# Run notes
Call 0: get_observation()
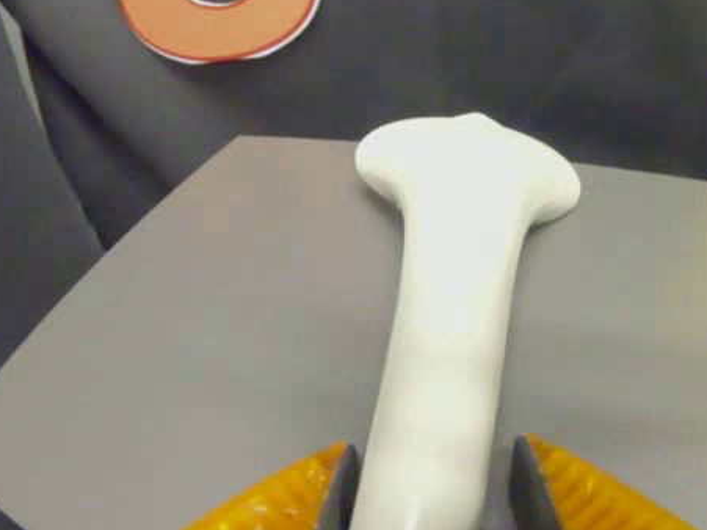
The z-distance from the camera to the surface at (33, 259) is 59.7 centimeters.
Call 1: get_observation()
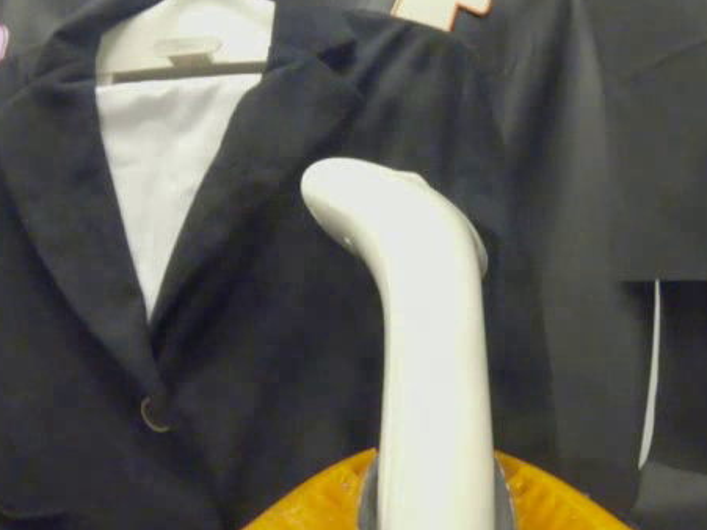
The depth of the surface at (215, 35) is 29.8 centimeters.
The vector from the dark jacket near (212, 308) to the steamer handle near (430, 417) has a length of 17.5 centimeters.
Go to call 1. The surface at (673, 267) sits 60.3 centimeters from the camera.
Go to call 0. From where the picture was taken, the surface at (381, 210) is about 21.9 centimeters away.
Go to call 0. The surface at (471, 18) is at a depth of 37.0 centimeters.
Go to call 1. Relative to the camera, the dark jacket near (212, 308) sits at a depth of 26.1 centimeters.
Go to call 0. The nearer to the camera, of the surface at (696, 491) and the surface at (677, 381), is the surface at (696, 491).
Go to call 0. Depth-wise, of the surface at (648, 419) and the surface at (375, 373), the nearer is the surface at (648, 419).
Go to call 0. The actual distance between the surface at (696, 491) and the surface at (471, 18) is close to 41.4 centimeters.
